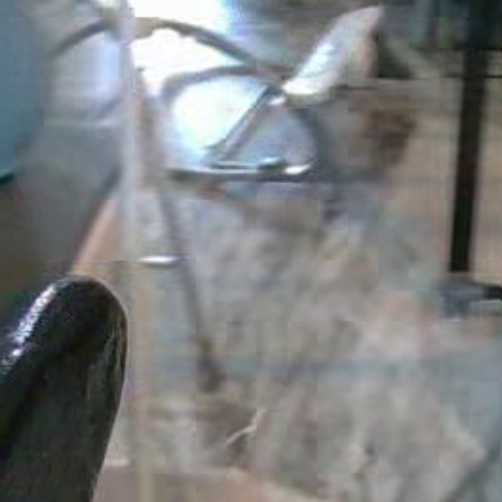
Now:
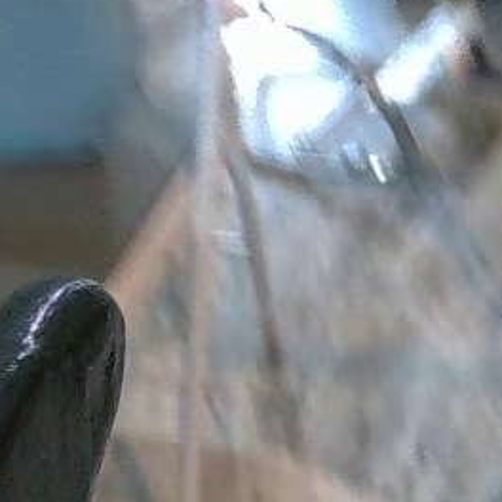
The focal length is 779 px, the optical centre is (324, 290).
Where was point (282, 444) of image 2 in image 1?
[232, 460]
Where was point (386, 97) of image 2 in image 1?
[297, 101]
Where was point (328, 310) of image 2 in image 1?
[261, 321]
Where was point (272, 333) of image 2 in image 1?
[209, 349]
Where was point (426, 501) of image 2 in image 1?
[384, 501]
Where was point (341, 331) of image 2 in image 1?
[277, 340]
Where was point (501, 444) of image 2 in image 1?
[449, 435]
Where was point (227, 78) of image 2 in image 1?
[146, 92]
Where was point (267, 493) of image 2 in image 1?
out of view
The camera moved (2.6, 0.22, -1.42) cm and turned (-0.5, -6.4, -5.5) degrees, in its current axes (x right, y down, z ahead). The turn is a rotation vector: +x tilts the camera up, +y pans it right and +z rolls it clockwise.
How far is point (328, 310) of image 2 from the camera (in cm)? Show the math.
In image 1: (261, 321)
Lens distortion: small
Corrected for the turn = (261, 321) rotated by (0.5, 6.4, 5.5) degrees = (346, 312)
Shift in x = 346 - 328 = 18 px
Pixels from centre = 346 - 324 = 22 px
Depth = (focal length · move right - pixels from centre · move ahead) / shift = (779 · 2.6 - 22 · (-1.42)) / 18 = (2025.4 - (-31.24)) / 18 = 2056.64 / 18 = 114.3 cm
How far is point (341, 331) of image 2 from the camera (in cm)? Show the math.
In image 1: (277, 340)
Lens distortion: small
Corrected for the turn = (277, 340) rotated by (0.5, 6.4, 5.5) degrees = (360, 333)
Shift in x = 360 - 341 = 19 px
Pixels from centre = 360 - 324 = 36 px
Depth = (focal length · move right - pixels from centre · move ahead) / shift = (779 · 2.6 - 36 · (-1.42)) / 19 = (2025.4 - (-51.12)) / 19 = 2076.52 / 19 = 109.3 cm
